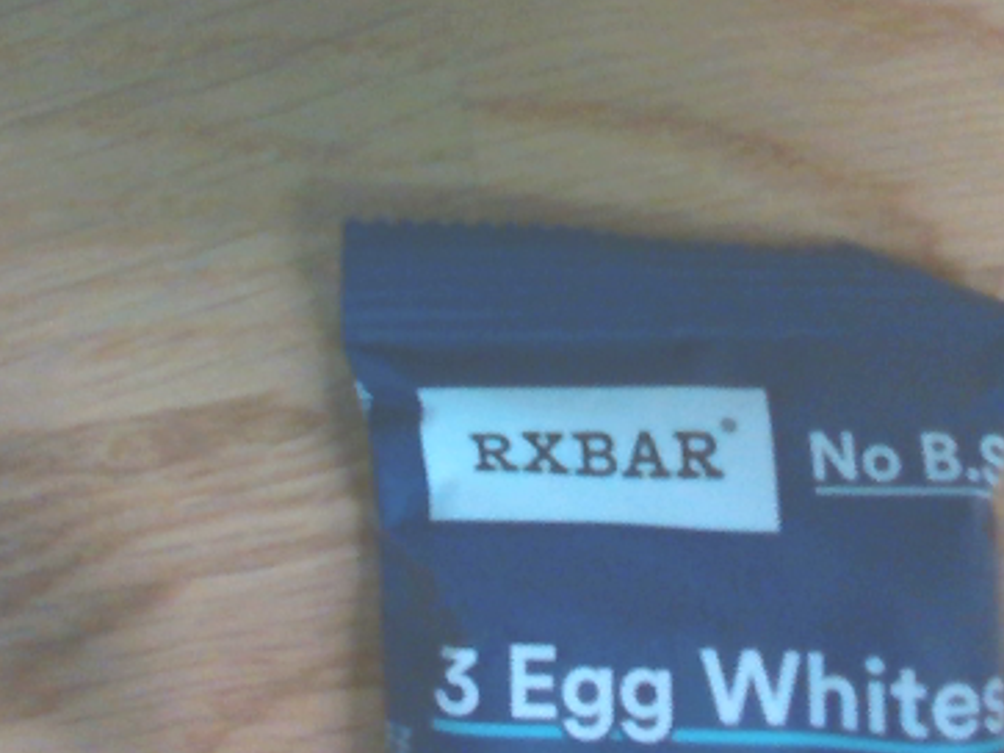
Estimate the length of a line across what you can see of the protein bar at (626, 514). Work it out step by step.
Real span ≈ 6.3 cm
Opposite edges: (377, 504), (993, 530)
Span in pixels = √((993 - 377)² + (530 - 504)²) = 617 px
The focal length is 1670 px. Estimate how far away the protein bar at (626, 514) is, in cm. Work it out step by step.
Depth = focal length × real span / span in pixels = 1670 × 6.3 / 617 = 17.1 cm
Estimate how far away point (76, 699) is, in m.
0.183
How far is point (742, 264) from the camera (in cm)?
17.9
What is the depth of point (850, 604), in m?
0.167
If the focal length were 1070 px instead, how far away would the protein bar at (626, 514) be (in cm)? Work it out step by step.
Depth = focal length × real span / span in pixels = 1070 × 6.3 / 617 = 10.9 cm
